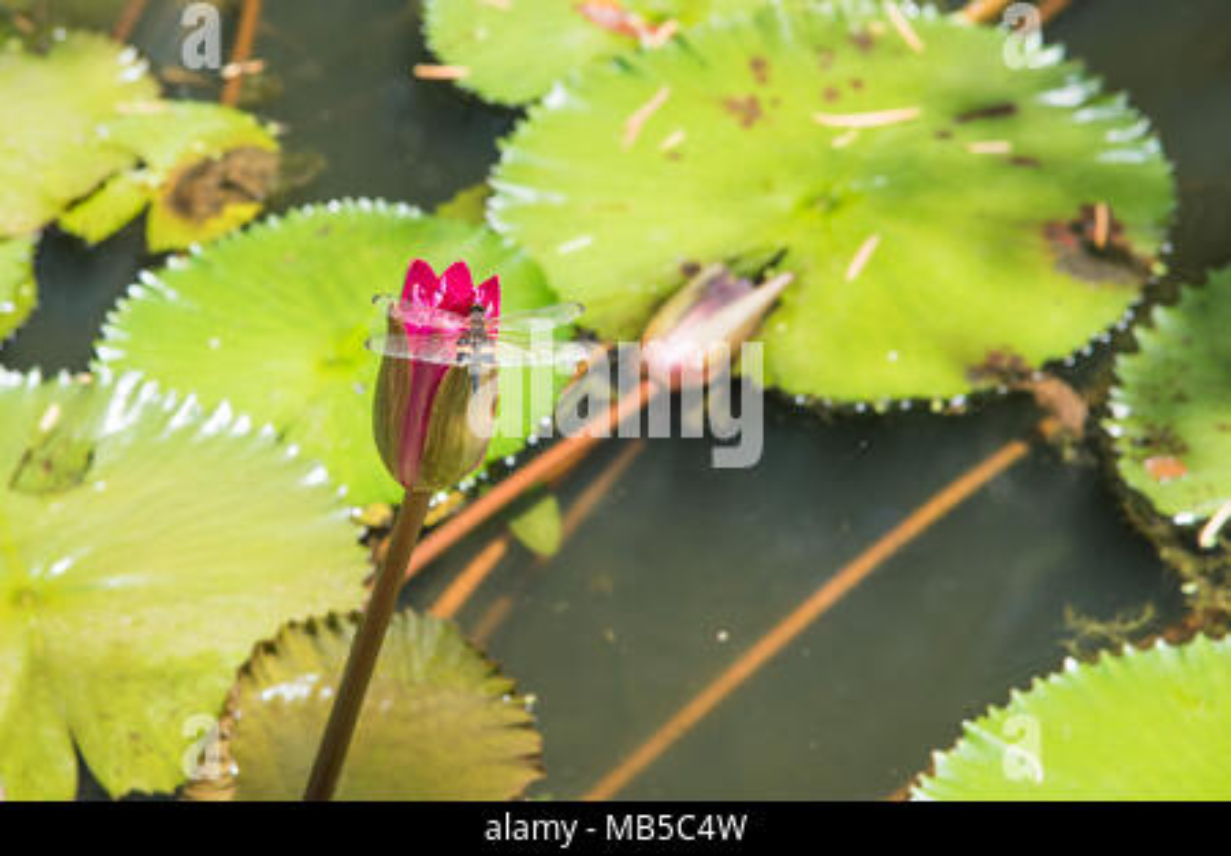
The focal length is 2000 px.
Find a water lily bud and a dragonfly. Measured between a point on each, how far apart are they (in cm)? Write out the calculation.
Water lily bud: at (436, 378), depth ≈ 59.8 cm
Dragonfly: at (480, 337), depth ≈ 58.9 cm
Gap in the image plane ≈ 1.8 cm
Depth gap = 59.8 - 58.9 = 0.9 cm
Straight-line distance = sqrt(gap in the image plane^2 + depth gap^2) = sqrt(1.8^2 + 0.9^2) = 2.0 cm
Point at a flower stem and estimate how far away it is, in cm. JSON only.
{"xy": [365, 649], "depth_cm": 66.2}
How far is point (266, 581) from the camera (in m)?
0.877
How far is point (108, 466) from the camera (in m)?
0.905
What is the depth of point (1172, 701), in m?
0.803
